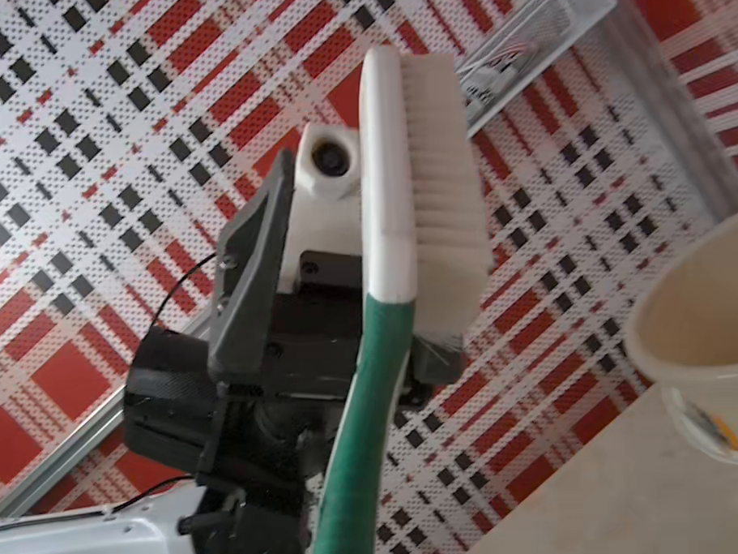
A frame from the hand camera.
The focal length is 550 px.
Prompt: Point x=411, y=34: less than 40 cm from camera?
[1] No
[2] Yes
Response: 1

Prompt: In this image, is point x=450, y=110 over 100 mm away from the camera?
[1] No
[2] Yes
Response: 2

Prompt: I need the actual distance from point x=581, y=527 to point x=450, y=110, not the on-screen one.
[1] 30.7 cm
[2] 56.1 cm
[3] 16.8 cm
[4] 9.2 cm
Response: 2

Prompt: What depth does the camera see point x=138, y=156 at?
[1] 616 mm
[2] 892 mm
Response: 1

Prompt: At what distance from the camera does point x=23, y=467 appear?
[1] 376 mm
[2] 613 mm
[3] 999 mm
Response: 2

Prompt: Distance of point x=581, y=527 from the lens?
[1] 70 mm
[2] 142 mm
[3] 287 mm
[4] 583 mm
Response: 4

